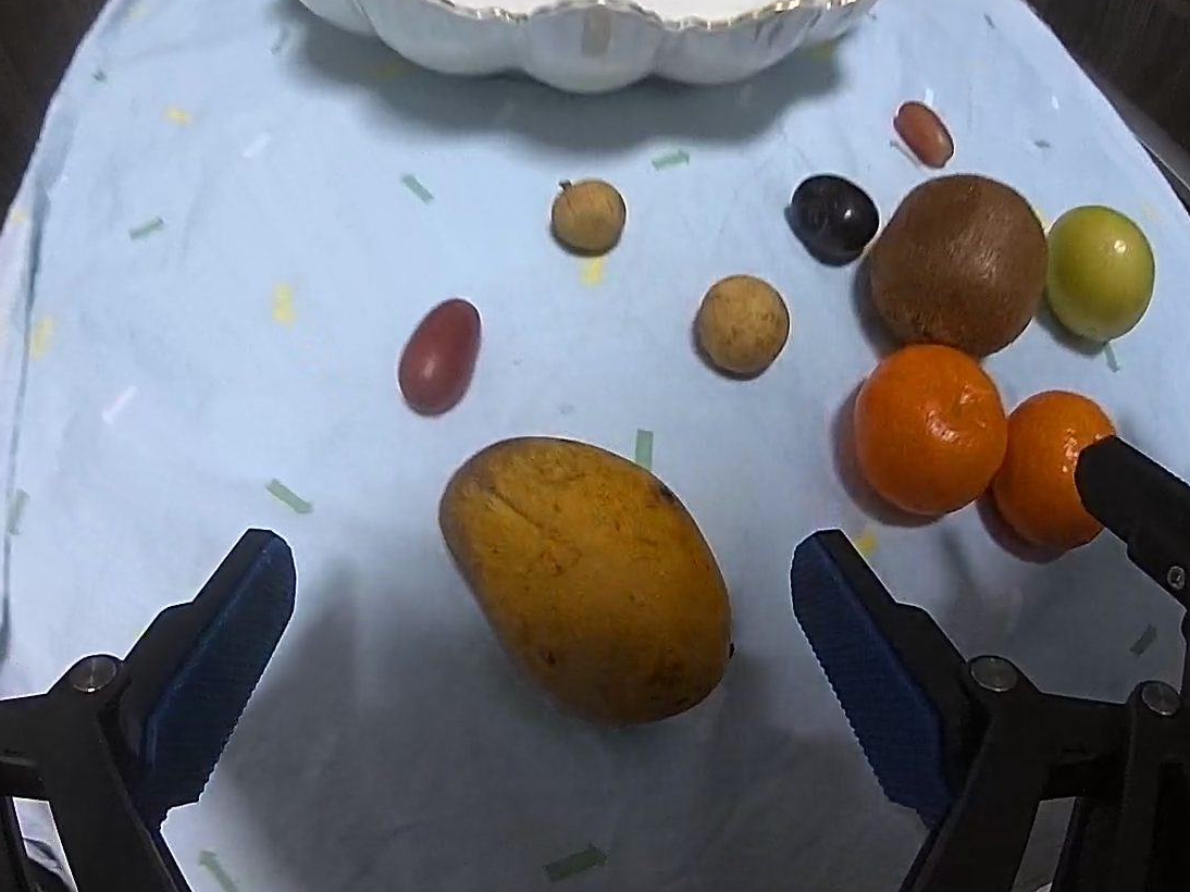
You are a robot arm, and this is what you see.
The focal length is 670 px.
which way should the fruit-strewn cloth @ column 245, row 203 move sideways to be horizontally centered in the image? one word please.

Right.

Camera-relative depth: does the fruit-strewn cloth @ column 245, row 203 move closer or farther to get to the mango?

Closer.

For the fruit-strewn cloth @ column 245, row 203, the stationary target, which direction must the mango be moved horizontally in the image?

Left.

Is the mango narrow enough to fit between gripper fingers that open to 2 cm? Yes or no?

No.

